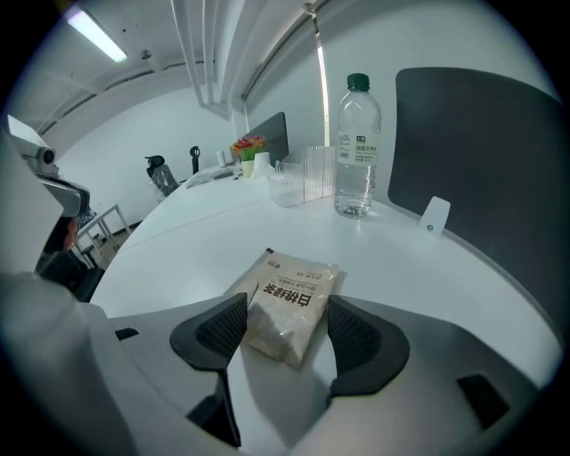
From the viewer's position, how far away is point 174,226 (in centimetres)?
25.7

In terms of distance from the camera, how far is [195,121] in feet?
6.30

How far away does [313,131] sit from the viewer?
0.70 metres

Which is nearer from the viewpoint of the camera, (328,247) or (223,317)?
(223,317)

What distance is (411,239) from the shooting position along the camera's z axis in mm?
152

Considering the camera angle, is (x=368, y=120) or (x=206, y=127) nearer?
(x=368, y=120)

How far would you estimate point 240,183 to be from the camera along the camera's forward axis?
504 mm

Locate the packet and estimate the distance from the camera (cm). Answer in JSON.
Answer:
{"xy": [298, 280], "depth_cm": 12.4}

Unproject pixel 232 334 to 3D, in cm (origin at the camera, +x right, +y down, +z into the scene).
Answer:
(-3.4, 6.6, 7.0)

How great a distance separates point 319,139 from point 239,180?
52.5 centimetres

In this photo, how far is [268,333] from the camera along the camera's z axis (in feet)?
0.28

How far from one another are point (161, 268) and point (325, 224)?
0.838 ft

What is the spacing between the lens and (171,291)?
121mm

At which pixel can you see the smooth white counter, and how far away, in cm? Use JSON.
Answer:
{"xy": [179, 240], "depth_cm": 20.9}

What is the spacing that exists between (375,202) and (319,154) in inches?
6.14

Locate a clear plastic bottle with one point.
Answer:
(357, 152)

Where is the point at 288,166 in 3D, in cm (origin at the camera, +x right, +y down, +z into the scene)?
(0.6, -13.2, 26.2)

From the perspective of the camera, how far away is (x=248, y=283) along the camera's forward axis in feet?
0.41

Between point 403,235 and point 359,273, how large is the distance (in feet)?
0.36
